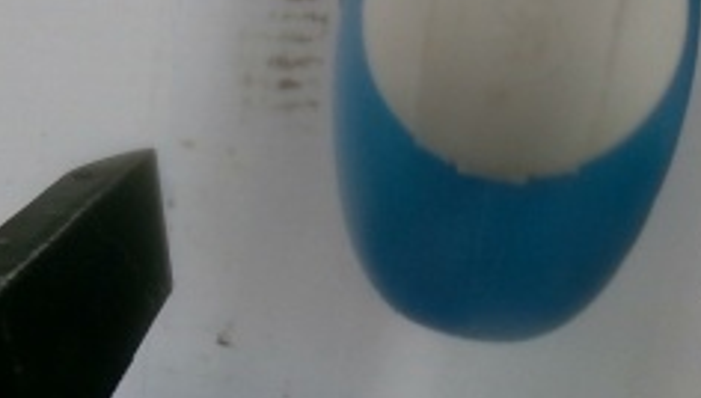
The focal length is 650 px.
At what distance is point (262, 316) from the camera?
335 millimetres

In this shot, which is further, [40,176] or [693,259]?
[40,176]

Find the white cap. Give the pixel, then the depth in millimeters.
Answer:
[524, 13], 66 millimeters

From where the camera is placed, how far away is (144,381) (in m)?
0.346

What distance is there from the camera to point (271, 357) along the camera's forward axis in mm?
335

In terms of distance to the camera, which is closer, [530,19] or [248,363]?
[530,19]

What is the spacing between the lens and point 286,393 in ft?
1.102

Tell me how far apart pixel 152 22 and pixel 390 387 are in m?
0.222

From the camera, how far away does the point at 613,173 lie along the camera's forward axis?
0.077 meters

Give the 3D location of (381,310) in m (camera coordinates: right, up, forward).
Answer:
(0.016, -0.055, 0.326)

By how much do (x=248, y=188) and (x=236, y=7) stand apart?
0.092m

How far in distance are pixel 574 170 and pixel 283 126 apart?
0.260 metres

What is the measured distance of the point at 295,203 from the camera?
32.8 cm

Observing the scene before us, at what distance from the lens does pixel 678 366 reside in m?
0.309

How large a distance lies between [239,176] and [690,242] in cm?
22.4

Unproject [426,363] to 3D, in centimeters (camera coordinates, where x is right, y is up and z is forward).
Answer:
(3.8, -8.2, 32.5)

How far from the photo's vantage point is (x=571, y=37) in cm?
6.7
